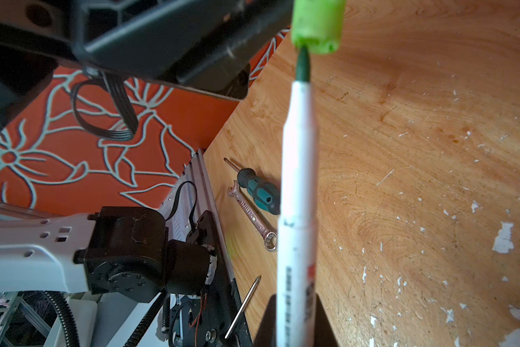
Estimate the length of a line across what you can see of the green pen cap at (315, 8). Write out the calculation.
Actual size ~ 1.0 cm
Opposite edges: (293, 6), (344, 11)
Size in pixels = sqrt((344 - 293)**2 + (11 - 6)**2) = 51 px
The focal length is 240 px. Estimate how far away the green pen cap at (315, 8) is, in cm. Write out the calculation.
Distance from the camera = focal length * actual size / size in pixels = 240 * 1.0 / 51 = 4.7 cm
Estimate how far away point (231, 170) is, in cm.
43.0
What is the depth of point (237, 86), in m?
0.122
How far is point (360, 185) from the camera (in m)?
0.239
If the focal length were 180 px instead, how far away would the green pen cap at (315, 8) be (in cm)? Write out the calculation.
Distance from the camera = focal length * actual size / size in pixels = 180 * 1.0 / 51 = 3.5 cm
